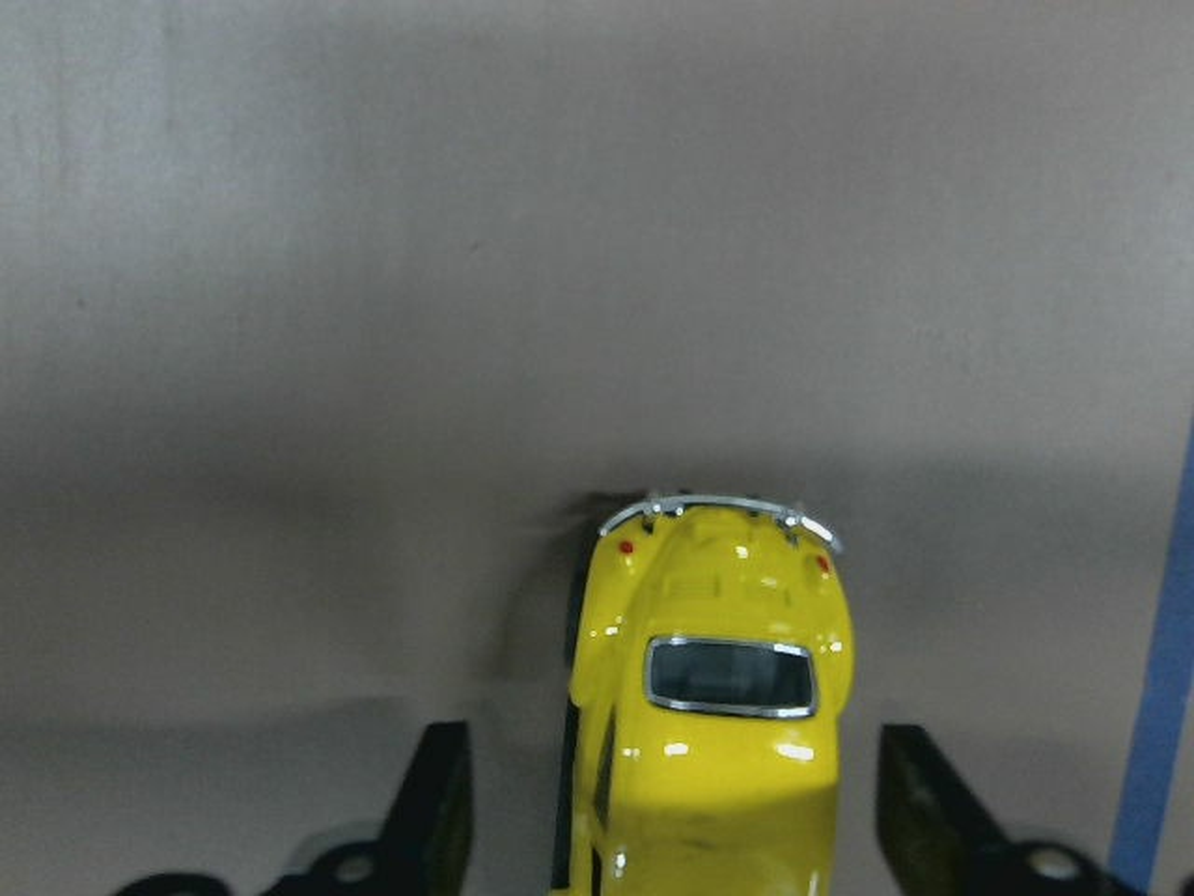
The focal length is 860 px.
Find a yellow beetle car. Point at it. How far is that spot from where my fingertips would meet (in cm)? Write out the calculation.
Where the fingertips would meet: pixel (668, 761), depth: about 16.0 cm
Yellow beetle car: pixel (715, 635), depth: about 13.0 cm
Ahead = object depth - fingertip depth = 13.0 - 16.0 = -3.0 cm
Right of the fingertips: about 0.5 cm
Down from the fingertips: about -3.0 cm
Total distance = sqrt(ahead^2 + right^2 + down^2) = sqrt((-3.0)^2 + 0.5^2 + (-3.0)^2) = 4.3 cm
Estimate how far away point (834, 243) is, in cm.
15.5
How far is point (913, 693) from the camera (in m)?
0.169
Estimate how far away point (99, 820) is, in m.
0.165
